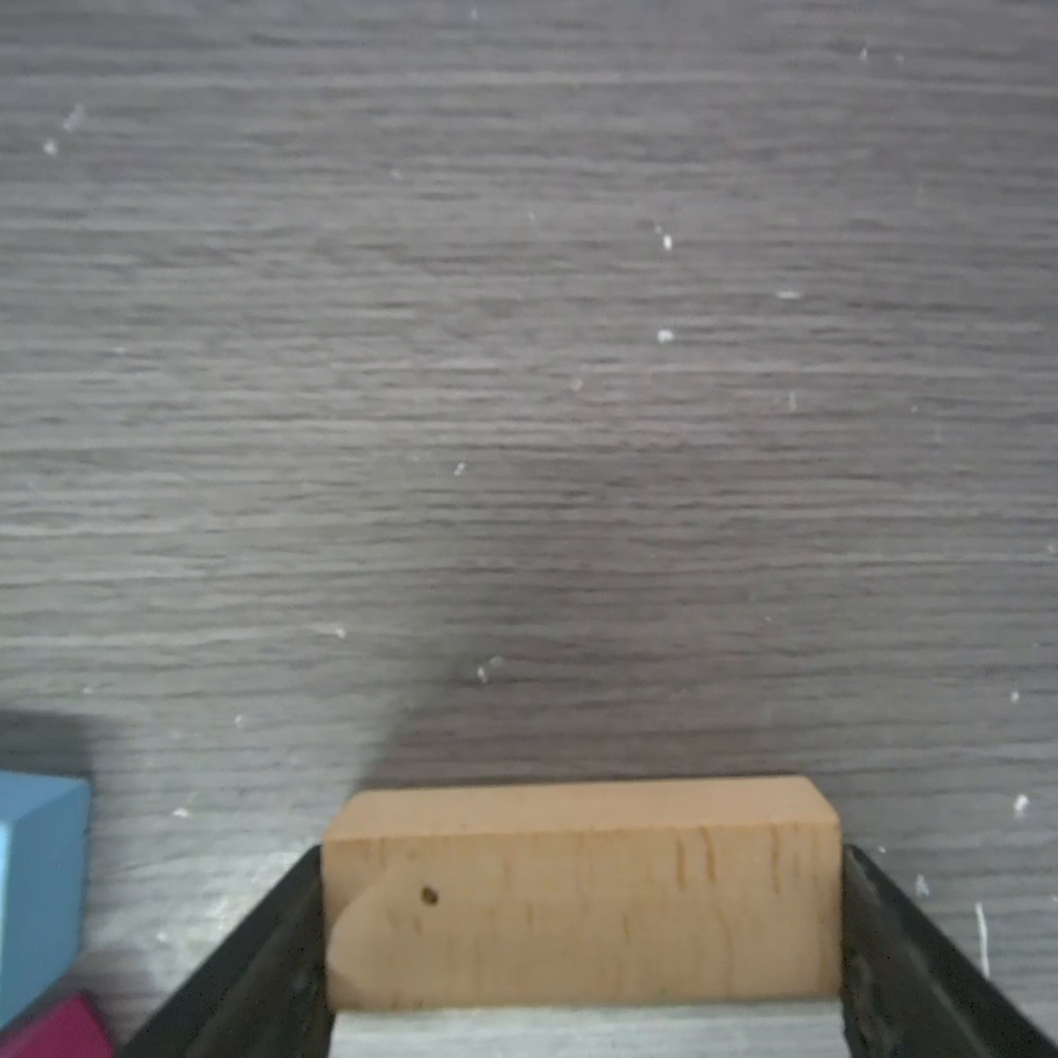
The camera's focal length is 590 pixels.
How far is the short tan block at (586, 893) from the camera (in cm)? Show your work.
Actual size: about 7.0 cm
Opposite edges: (326, 902), (839, 886)
Size in pixels = sqrt((839 - 326)^2 + (902 - 886)^2) = 513 px
Distance = focal length * actual size / size in pixels = 590 * 7.0 / 513 = 8.1 cm
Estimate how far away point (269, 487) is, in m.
0.097
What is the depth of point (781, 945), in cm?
8.0
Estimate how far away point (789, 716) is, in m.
0.099
